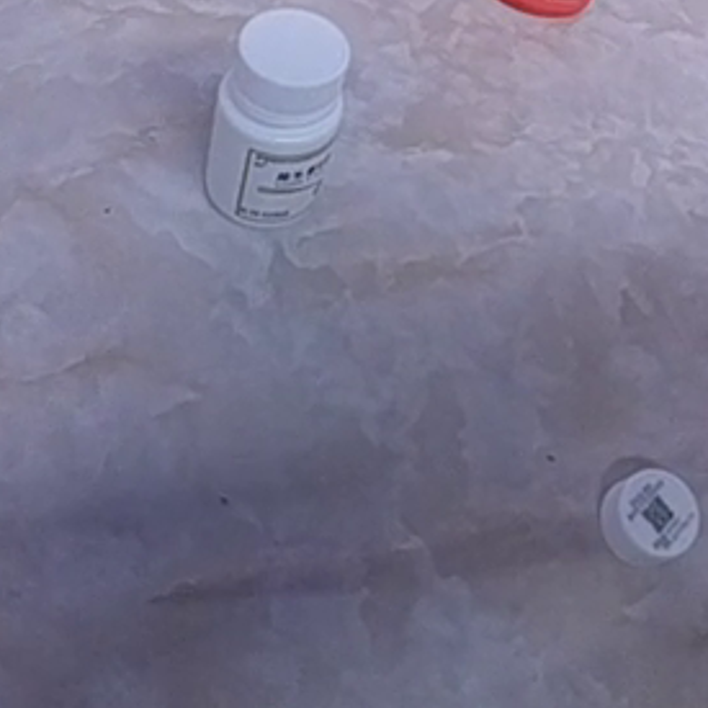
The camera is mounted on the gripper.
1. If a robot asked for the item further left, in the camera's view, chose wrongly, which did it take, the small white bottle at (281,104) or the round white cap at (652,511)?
The round white cap
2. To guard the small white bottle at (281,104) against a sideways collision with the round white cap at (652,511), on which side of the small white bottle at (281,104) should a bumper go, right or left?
Right
